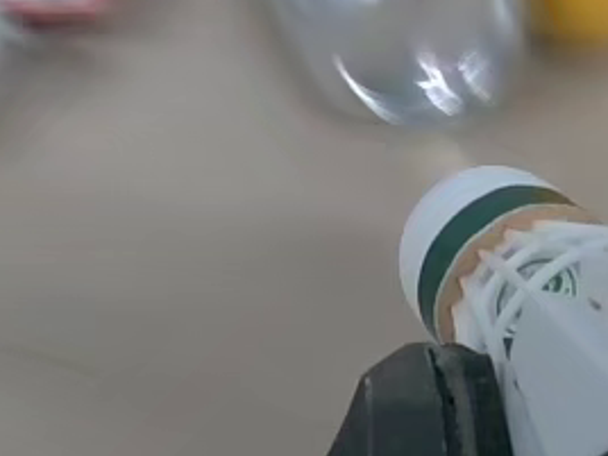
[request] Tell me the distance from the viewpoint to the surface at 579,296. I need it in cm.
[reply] 9.5cm
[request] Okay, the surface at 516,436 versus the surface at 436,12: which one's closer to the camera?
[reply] The surface at 516,436
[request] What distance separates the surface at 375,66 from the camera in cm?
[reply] 22.1cm
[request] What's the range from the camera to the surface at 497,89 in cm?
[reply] 23.5cm
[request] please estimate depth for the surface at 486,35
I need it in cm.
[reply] 22.4cm
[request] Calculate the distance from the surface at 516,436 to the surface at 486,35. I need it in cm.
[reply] 17.0cm
